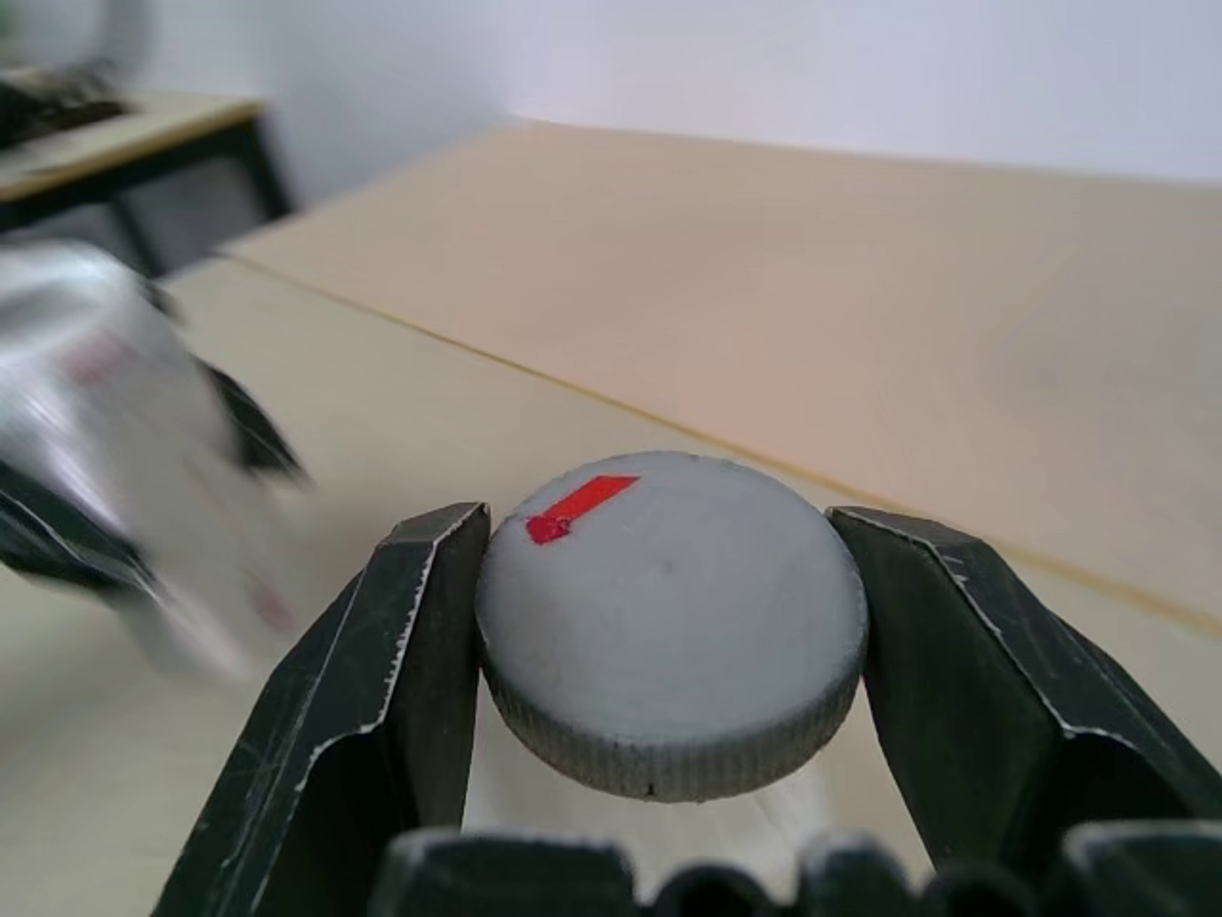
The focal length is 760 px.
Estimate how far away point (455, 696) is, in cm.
7.7
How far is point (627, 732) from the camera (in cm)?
7.3
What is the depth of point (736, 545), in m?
0.092
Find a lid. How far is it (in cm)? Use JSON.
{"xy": [669, 610], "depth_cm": 8.4}
